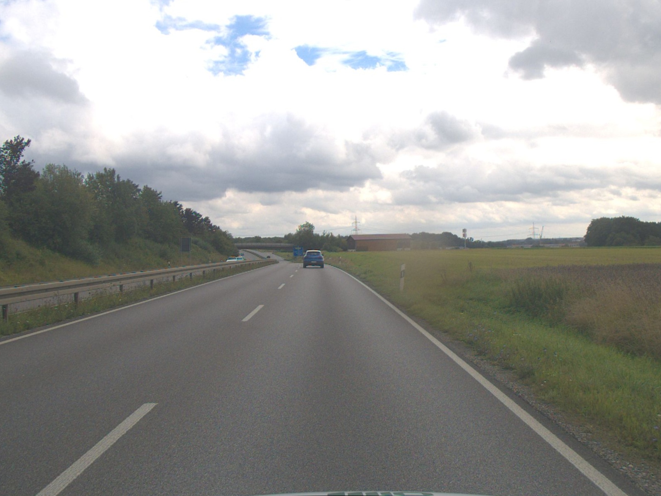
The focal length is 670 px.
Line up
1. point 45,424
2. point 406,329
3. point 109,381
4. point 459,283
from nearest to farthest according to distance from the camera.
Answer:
point 45,424
point 109,381
point 406,329
point 459,283

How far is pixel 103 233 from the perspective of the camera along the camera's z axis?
70.7 metres

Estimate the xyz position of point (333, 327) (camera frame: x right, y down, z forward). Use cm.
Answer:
(7, 150, 1316)

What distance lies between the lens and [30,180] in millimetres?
55803

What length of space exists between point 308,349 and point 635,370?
4.71 metres

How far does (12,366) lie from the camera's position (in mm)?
8814

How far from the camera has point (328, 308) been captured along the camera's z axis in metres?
17.2

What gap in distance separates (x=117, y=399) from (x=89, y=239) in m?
60.4

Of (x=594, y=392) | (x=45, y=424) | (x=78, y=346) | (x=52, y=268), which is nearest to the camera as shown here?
(x=45, y=424)

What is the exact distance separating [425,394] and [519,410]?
3.48ft

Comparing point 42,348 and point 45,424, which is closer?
point 45,424

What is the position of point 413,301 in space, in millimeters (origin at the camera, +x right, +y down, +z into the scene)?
(2277, 1405, 18297)

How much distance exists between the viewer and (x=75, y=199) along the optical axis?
58.1 metres

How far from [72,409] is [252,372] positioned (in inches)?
94.6

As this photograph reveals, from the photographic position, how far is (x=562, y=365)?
28.3 feet

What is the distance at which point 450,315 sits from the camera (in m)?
14.5

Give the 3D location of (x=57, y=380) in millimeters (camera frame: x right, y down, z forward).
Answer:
(-3213, 1487, 7940)

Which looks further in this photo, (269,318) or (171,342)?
(269,318)

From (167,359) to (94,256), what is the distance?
54189mm

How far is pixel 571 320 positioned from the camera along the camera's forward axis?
14.9 metres

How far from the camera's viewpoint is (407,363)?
9.12 m

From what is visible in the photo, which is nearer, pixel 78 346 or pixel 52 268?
pixel 78 346

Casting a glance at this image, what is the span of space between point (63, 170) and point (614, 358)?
2186 inches
